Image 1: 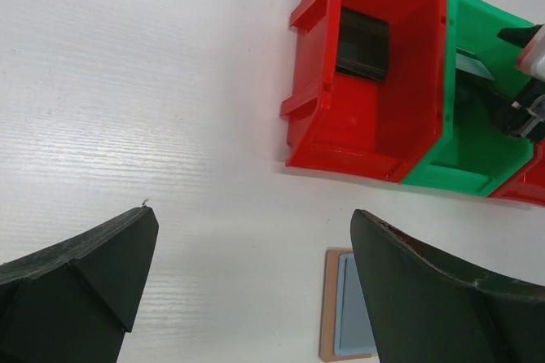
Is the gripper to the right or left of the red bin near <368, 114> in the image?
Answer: left
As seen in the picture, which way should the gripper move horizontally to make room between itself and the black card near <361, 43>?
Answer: left
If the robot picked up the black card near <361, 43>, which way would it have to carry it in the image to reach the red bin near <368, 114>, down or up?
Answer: down
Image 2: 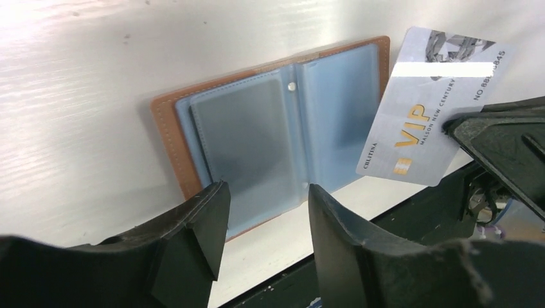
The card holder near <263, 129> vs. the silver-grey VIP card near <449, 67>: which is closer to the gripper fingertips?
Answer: card holder
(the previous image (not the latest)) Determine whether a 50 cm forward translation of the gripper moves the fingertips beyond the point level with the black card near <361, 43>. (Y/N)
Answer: Y
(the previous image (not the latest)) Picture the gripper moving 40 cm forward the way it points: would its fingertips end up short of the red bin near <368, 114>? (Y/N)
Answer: N
